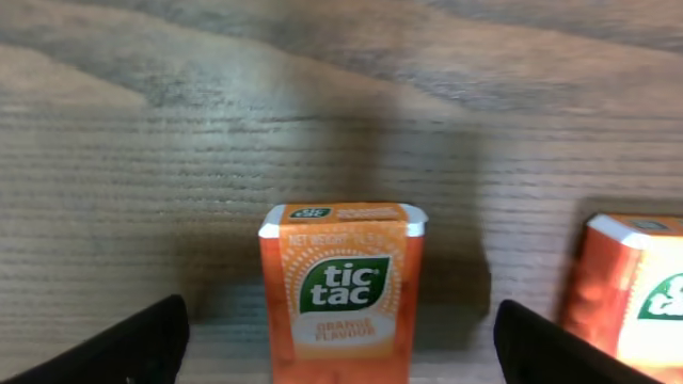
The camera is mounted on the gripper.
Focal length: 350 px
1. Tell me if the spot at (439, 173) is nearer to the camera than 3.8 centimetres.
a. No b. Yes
a.
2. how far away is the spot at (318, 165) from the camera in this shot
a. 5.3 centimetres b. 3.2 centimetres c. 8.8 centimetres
c.
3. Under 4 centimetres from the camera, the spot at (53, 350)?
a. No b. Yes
a.
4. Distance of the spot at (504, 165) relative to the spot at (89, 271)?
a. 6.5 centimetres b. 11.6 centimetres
b.
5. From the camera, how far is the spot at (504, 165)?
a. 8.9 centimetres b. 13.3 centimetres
a.
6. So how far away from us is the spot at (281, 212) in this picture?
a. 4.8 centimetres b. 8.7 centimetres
b.
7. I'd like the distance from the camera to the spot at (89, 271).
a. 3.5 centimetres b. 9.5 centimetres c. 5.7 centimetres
b.
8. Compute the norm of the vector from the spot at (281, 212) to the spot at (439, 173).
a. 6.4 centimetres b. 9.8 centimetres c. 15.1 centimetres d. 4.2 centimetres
d.
